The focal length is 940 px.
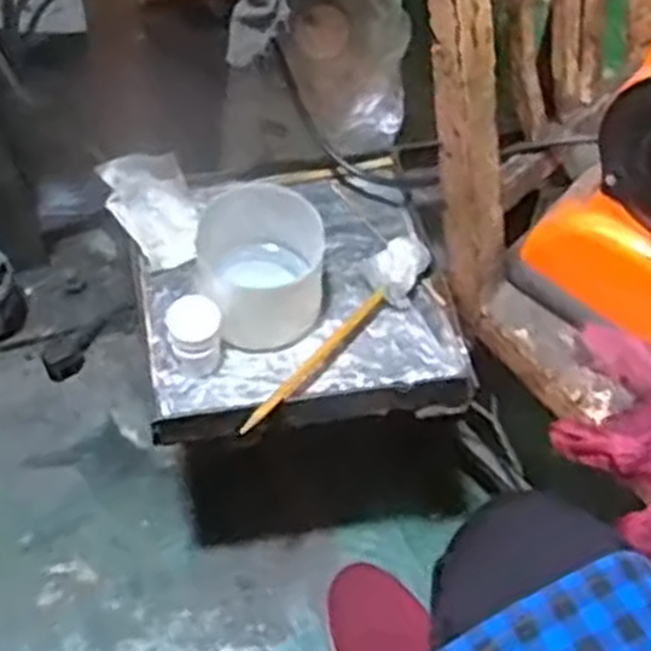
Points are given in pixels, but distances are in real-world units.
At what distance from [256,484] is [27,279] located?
13.41 inches

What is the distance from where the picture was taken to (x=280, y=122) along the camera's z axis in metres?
0.83

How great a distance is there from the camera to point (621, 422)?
2.177 ft

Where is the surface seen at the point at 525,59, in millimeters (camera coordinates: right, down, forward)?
(134, -180, 636)

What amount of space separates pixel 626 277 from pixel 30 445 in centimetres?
58.7

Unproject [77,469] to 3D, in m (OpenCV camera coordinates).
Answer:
(-0.241, 0.138, 0.910)

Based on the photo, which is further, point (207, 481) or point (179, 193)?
point (207, 481)

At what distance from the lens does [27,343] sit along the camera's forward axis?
97.7 centimetres

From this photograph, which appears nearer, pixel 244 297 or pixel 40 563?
pixel 244 297

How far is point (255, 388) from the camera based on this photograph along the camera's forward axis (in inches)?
26.28

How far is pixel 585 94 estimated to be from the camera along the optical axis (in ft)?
2.35

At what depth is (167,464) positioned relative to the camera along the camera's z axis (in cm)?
92.8

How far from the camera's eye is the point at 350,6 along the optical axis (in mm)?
770

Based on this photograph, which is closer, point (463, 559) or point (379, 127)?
point (463, 559)

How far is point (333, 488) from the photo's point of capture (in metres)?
0.93

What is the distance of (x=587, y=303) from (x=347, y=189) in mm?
217

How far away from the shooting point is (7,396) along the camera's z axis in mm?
948

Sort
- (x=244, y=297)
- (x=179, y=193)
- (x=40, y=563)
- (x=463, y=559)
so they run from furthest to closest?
(x=40, y=563) → (x=179, y=193) → (x=244, y=297) → (x=463, y=559)

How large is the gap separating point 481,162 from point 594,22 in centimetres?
15.8

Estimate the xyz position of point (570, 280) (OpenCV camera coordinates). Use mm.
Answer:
(167, -32, 668)

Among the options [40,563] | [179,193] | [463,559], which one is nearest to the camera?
[463,559]

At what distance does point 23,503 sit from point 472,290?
0.48 metres
